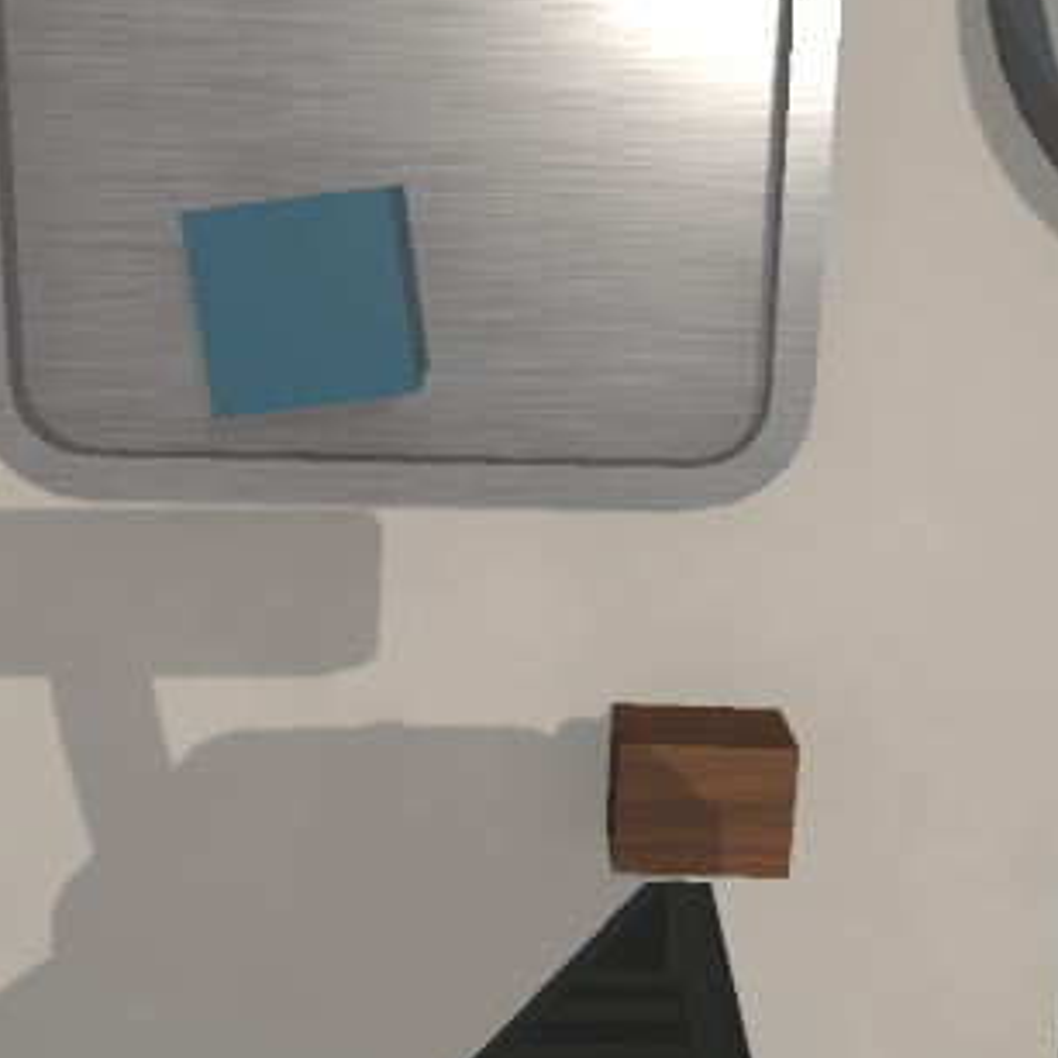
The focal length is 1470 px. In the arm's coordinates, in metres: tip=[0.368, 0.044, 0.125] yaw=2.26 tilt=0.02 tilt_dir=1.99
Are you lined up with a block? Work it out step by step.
Block: at (701, 790)
Where the gripper would land: (676, 514)
Error right in the image ≈ 0.002 m
Error up in the image ≈ -0.042 m
Image right, in the arm's axes = (cos(yaw), sin(yaw)) = (cos(2.26), sin(2.26)) = (-0.636, 0.772)
Image up, in the arm's axes = (-sin(yaw), cos(yaw)) = (-0.772, -0.636)
Move = error right × image right + error up × image up = 0.002 × (-0.636, 0.772) + (-0.042) × (-0.772, -0.636) = (0.031, 0.028) m
Goal = tip + move = (0.368, 0.044) + (0.031, 0.028) = (0.399, 0.072) m
Length of the move = √(0.031² + 0.028²) = 0.042 m
Lined up (within 0.02 m)? 0.042 ≥ 0.02, so no
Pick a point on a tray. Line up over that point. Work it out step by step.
Tray: at (442, 56)
Where the gripper would land: (676, 514)
Error right in the image ≈ -0.037 m
Error up in the image ≈ 0.073 m
Image right, in the arm's axes = (cos(yaw), sin(yaw)) = (cos(2.26), sin(2.26)) = (-0.636, 0.772)
Image up, in the arm's axes = (-sin(yaw), cos(yaw)) = (-0.772, -0.636)
Move = error right × image right + error up × image up = -0.037 × (-0.636, 0.772) + 0.073 × (-0.772, -0.636) = (-0.033, -0.075) m
Goal = tip + move = (0.368, 0.044) + (-0.033, -0.075) = (0.335, -0.031) m
Length of the move = √((-0.033)² + (-0.075)²) = 0.082 m
Lined up before moving (within 0.02 m)? 0.082 ≥ 0.02, so no
